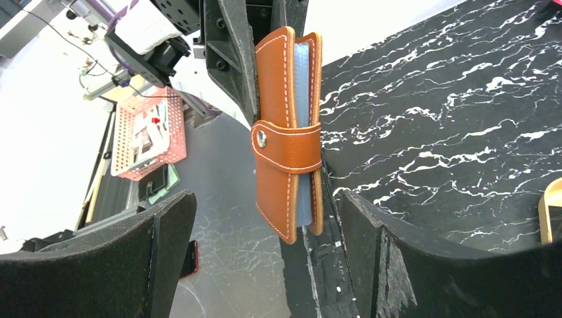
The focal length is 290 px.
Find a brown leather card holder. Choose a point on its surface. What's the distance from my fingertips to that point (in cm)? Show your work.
Where the fingertips would meet: pixel (266, 196), depth ~ 14.9 cm
Brown leather card holder: pixel (285, 144), depth ~ 13.7 cm
Ahead = object depth - fingertip depth = 13.7 - 14.9 = -1.2 cm
Right of the fingertips ~ 1.0 cm
Down from the fingertips ~ -2.6 cm
Straight-line distance = sqrt(ahead**2 + right**2 + down**2) = sqrt((-1.2)**2 + 1.0**2 + (-2.6)**2) = 3.0 cm
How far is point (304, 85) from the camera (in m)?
0.139
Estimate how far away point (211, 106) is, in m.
0.861
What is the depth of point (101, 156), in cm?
244.5
